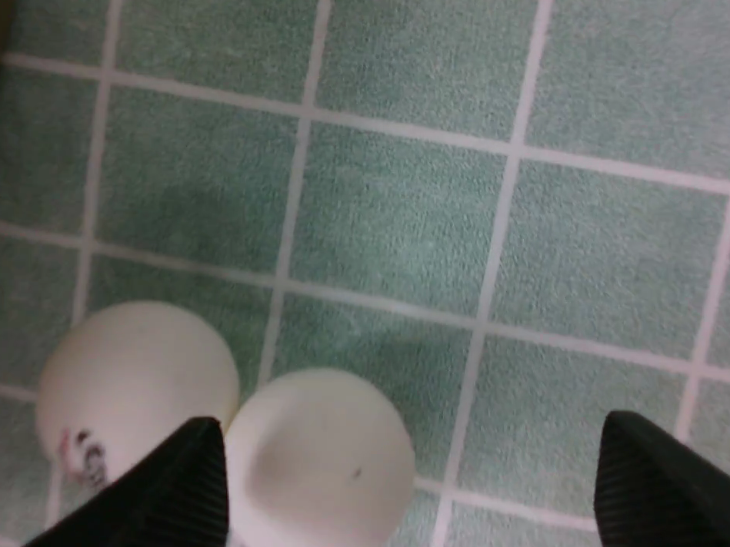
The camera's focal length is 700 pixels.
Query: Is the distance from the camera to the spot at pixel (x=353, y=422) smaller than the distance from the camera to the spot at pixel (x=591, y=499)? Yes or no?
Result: yes
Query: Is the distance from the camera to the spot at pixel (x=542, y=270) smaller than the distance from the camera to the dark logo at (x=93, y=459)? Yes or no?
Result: no
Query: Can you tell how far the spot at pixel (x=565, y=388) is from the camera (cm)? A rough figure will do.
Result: 16 cm
